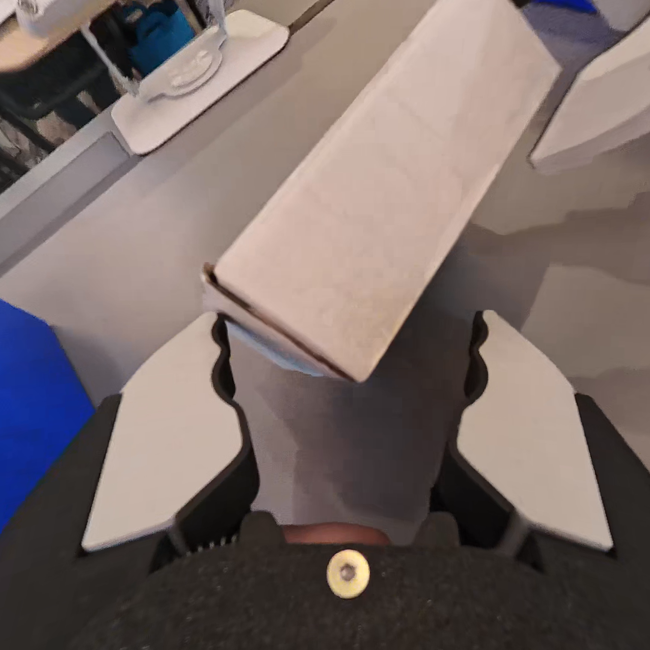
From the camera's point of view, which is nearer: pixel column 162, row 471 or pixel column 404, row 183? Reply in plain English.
When pixel column 162, row 471 and pixel column 404, row 183 are compared by distance to the camera, the closer is pixel column 162, row 471.
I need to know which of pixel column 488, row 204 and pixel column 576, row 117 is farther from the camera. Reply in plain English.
Between pixel column 488, row 204 and pixel column 576, row 117, the greater distance from the camera belongs to pixel column 488, row 204.
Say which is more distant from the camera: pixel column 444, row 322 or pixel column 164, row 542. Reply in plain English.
Of pixel column 444, row 322 and pixel column 164, row 542, the one farther from the camera is pixel column 444, row 322.
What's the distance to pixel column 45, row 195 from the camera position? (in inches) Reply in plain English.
Looking through the camera, pixel column 45, row 195 is about 18.2 in away.
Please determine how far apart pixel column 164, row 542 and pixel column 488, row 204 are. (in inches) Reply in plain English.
Measured point to point, pixel column 164, row 542 and pixel column 488, row 204 are 9.4 in apart.
